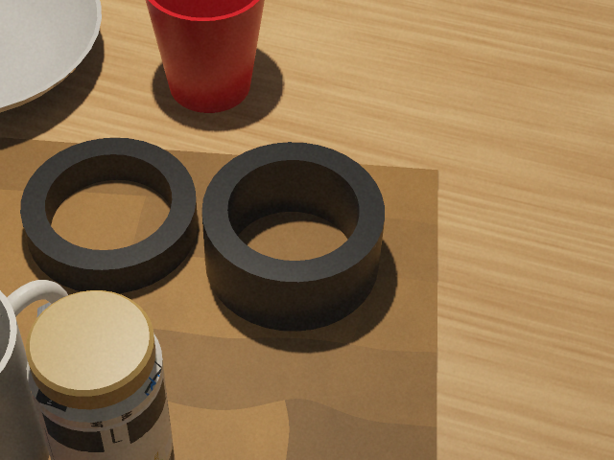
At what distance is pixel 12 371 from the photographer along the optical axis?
21.20 inches

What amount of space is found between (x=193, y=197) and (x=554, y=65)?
288 mm

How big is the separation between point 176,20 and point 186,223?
0.414 ft

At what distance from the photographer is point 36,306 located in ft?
2.235

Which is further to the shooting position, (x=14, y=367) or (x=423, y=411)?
(x=423, y=411)

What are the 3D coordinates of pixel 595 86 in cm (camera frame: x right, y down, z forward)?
(20.1, -10.0, 81.2)

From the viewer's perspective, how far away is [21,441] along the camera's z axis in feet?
1.881

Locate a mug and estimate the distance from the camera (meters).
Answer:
(12, 377), 0.540 meters

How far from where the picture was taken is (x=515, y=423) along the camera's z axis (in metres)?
0.641

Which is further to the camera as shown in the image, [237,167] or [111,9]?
[111,9]

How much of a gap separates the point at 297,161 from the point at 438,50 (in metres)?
0.190

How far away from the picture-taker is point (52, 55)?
80.9 cm

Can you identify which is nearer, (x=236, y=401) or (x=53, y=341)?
(x=53, y=341)

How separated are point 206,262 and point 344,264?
8.9 centimetres

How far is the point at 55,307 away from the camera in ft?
1.738

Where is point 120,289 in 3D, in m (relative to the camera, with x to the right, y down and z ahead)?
(-0.110, 0.035, 0.686)

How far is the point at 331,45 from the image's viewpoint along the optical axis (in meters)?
0.832

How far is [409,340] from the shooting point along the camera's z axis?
0.673 metres
